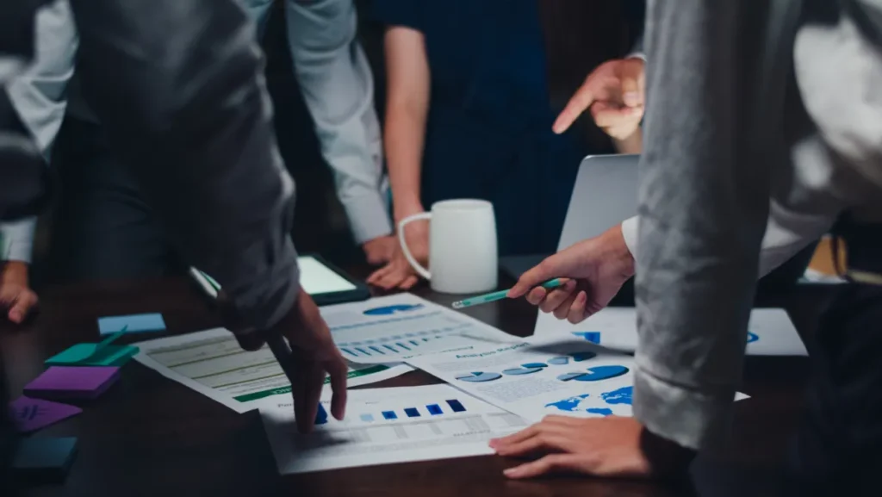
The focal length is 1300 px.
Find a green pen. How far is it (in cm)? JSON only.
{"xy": [500, 295], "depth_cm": 133.8}
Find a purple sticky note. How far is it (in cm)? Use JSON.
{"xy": [72, 382], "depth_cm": 117.2}
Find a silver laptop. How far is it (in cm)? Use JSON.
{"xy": [591, 206], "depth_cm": 140.3}
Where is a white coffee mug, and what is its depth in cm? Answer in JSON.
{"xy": [457, 246], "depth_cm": 148.1}
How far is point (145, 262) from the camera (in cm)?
195.1
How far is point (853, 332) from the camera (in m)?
0.937
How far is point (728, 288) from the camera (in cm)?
97.5
